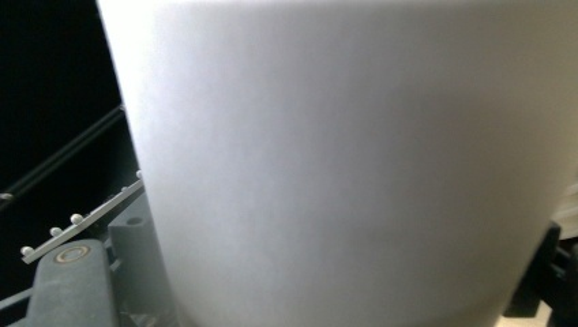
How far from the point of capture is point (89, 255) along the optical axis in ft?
0.21

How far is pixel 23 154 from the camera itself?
2.583 ft

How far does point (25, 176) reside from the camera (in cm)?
78.9

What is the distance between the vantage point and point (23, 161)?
786 mm

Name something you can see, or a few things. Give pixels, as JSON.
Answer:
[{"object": "white wall", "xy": [341, 169]}]

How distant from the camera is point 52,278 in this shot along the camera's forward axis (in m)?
0.06

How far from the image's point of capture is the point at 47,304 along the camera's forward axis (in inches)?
2.07
